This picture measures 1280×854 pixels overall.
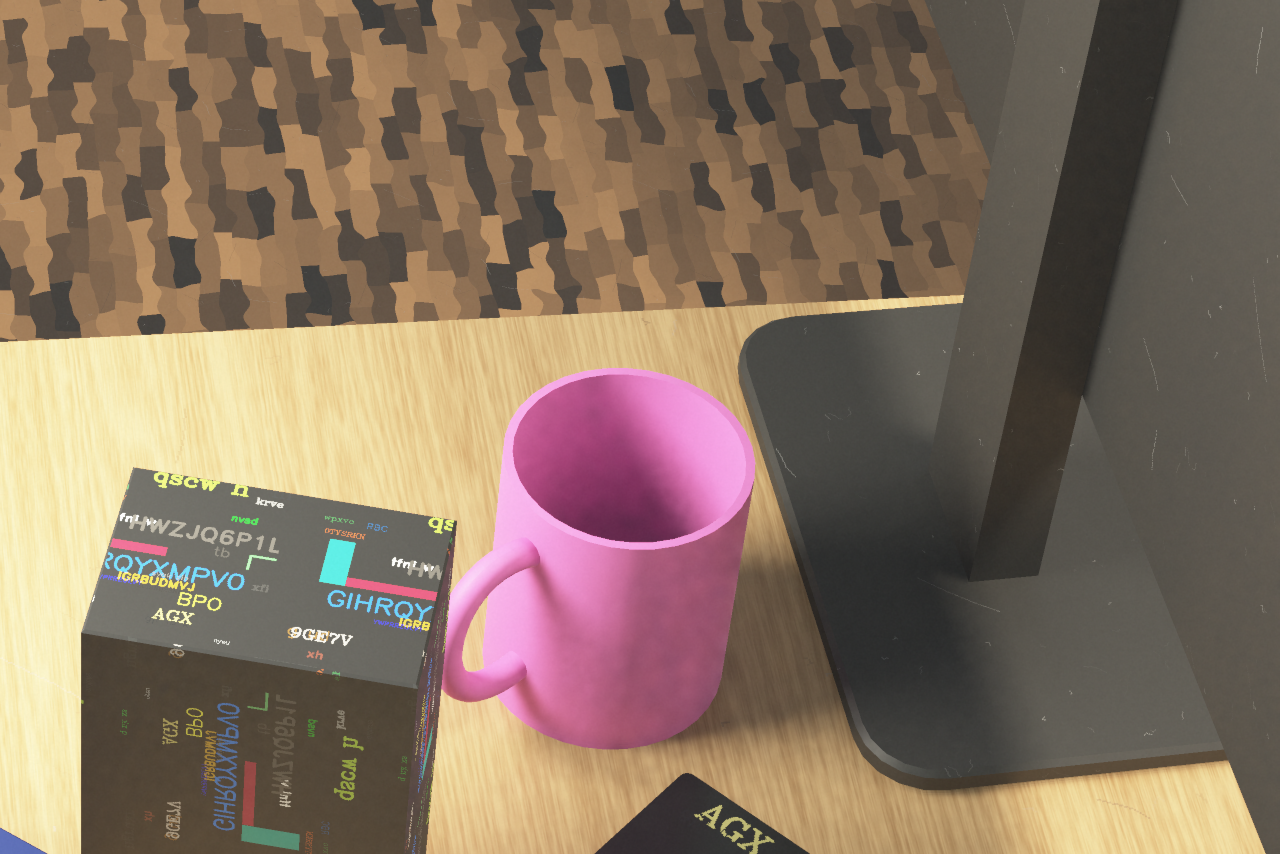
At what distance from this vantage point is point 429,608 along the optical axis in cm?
116.6

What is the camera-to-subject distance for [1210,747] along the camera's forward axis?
1.378 m

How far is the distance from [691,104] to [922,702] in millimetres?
1636

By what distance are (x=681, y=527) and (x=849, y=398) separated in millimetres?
115

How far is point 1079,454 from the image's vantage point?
1.468 m

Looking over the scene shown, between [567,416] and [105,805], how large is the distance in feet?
0.766

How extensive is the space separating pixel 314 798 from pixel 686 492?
23.7 cm

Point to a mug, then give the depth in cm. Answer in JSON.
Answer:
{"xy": [597, 601], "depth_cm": 131.3}

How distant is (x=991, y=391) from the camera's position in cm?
137.5

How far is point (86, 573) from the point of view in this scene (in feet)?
4.581

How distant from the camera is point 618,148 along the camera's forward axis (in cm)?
293.9

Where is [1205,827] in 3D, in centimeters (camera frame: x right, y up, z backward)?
(18.7, -13.2, -136.5)

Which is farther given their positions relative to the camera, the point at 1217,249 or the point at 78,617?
the point at 78,617

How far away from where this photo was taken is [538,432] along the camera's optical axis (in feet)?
4.430

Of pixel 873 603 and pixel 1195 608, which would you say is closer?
pixel 1195 608

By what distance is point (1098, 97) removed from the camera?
4.152 feet

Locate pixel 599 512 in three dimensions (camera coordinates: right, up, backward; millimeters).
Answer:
(-14, -29, -1396)

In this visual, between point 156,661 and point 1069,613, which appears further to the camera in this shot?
point 1069,613
